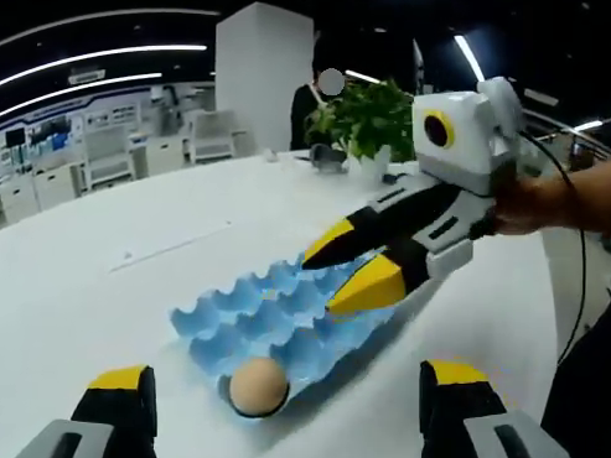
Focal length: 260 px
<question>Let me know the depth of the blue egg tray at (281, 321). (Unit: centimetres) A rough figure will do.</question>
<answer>Around 24 cm.</answer>
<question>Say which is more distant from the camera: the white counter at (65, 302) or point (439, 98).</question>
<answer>The white counter at (65, 302).</answer>
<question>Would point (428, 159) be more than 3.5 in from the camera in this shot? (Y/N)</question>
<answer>Y.</answer>
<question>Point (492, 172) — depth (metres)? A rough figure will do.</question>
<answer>Around 0.14 m.</answer>
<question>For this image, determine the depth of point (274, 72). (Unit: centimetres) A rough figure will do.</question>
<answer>Around 288 cm.</answer>
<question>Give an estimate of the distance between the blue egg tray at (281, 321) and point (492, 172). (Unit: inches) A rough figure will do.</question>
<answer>Around 8 in.</answer>
